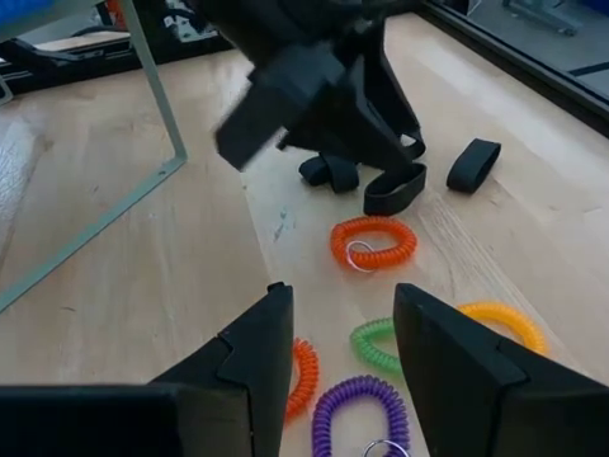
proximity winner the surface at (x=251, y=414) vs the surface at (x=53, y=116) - the surface at (x=251, y=414)
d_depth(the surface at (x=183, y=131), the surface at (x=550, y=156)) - 3.4 in
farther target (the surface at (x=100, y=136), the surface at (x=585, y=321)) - the surface at (x=100, y=136)
